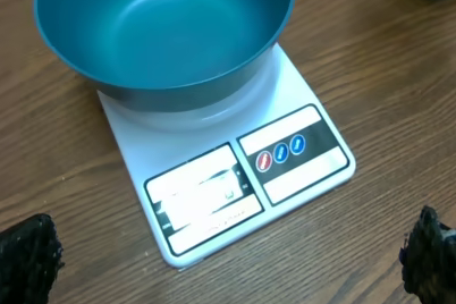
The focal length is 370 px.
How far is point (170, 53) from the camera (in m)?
0.29
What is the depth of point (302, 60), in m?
0.33
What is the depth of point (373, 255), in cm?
25.2
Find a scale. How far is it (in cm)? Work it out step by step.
Location: (231, 161)
Endpoints: (134, 183), (322, 107)
Apparent span = √((322 − 134)² + (183 − 107)²) = 203 px
True span ≈ 15.0 cm
Depth = focal length × true span / apparent span = 370 × 15.0 / 203 = 27.3 cm
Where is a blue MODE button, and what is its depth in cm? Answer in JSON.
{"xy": [297, 146], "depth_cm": 27.2}
